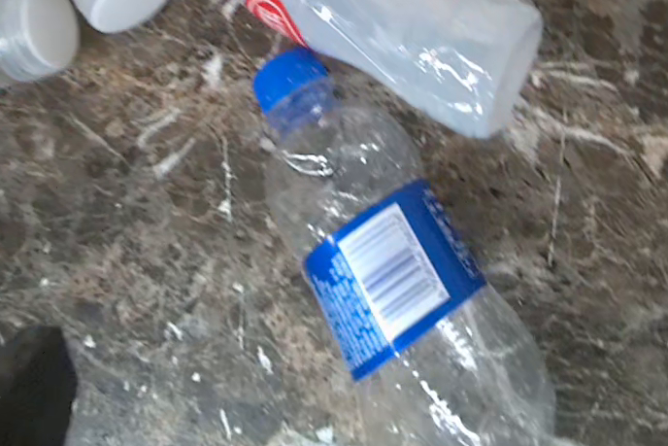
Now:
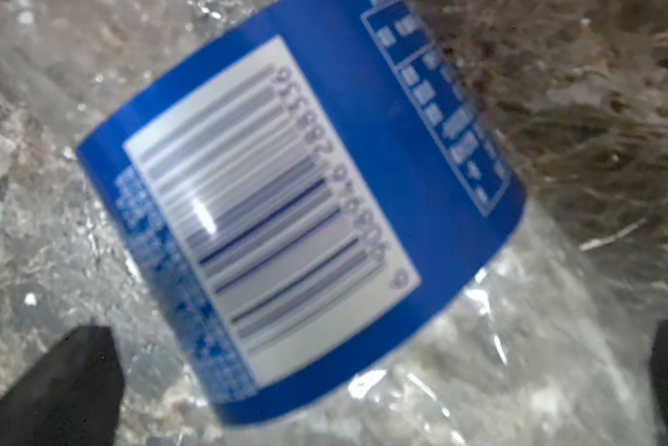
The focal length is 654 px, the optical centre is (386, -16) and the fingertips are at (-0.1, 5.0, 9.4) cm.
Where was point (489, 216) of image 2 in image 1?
[468, 282]
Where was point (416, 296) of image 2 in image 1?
[448, 301]
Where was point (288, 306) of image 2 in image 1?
[400, 304]
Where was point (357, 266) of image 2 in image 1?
[426, 289]
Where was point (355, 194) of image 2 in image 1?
[424, 262]
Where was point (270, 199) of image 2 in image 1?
[394, 262]
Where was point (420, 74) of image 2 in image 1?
[443, 226]
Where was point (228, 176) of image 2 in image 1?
[378, 254]
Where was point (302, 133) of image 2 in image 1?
[405, 238]
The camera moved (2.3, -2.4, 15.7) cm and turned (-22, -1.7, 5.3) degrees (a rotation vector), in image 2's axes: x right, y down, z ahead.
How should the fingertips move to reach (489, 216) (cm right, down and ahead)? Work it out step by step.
Same point in image 1: (468, 282)
Lens distortion: small, but non-square pixels can throw off triangulation
Estimated depth ~ 8.1 cm
Right of the camera ~ 1.3 cm
Down from the camera ~ 2.7 cm
Offset = (right, down, depth) - fingertips = (1.3, 2.7, 8.1) - (-0.1, 5.0, 9.4) = (1.4, -2.3, -1.3) cm
Between the fingers? no
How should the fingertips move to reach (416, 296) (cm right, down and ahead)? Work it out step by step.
Same point in image 1: (448, 301)
Lens distortion: small, but non-square pixels can throw off triangulation
Estimated depth ~ 7.6 cm
Right of the camera ~ 0.3 cm
Down from the camera ~ 3.4 cm
Offset = (right, down, depth) - fingertips = (0.3, 3.4, 7.6) - (-0.1, 5.0, 9.4) = (0.4, -1.6, -1.8) cm
Between the fingers? no
